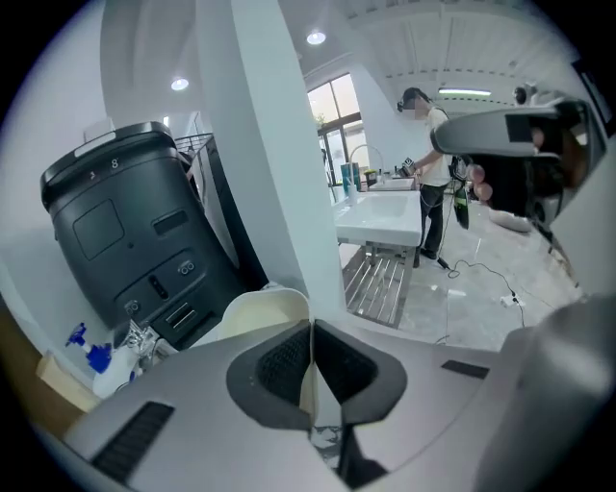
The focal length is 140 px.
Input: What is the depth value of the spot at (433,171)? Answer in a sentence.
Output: The spot at (433,171) is at a depth of 0.849 meters.
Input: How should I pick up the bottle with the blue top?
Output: Grip its body and keep it upright.
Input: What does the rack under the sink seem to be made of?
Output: It seems to be made of shiny metal bars.
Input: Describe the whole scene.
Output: A gripper is in front of a bright white room, with a large dark bin-like container and a bottle with a blue top on the left. Beyond a pale pillar, someone in a dark cap stands near a white sink. Cables lie on the shiny floor, and ceiling lights are on overhead.
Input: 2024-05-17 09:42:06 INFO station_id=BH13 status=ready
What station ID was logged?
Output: The logged station ID is BH13.
